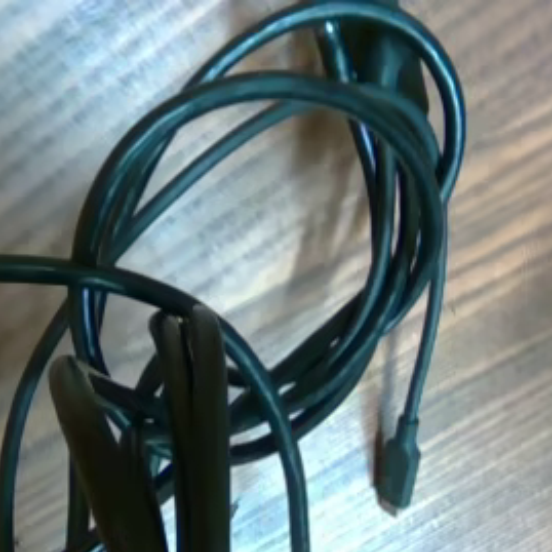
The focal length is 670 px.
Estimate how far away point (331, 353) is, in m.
0.21
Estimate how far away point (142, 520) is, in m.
0.07
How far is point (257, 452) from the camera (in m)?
0.22
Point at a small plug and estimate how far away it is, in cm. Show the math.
Position in the image: (401, 454)
Edges: (390, 506), (408, 422)
Apparent size = sqrt((408 - 390)^2 + (506 - 422)^2) = 86 px
Actual size: about 3.2 cm
Depth = focal length * actual size / apparent size = 670 * 3.2 / 86 = 24.9 cm
